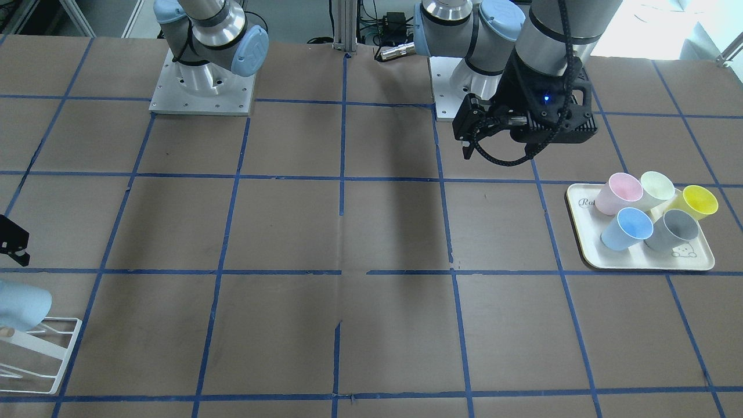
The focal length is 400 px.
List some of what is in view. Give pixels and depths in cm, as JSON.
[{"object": "blue cup on tray", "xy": [631, 226], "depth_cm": 89.5}, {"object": "grey cup on tray", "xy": [674, 227], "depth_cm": 88.8}, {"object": "pink cup on tray", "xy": [621, 188], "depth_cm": 93.6}, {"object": "pale green cup on tray", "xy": [656, 188], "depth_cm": 93.7}, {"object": "yellow cup on tray", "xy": [695, 200], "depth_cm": 92.3}, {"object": "white plastic tray", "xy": [696, 253], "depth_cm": 90.9}]
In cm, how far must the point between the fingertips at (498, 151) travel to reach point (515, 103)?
12.5
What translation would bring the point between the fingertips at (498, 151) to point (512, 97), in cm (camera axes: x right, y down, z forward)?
-2.1, -4.3, -12.0
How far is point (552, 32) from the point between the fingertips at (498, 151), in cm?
21.4
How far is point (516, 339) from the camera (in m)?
0.801
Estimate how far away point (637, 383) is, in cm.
76.8
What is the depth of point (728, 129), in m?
1.102
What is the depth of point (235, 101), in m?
1.059
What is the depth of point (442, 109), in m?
1.087
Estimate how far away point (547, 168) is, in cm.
101.8
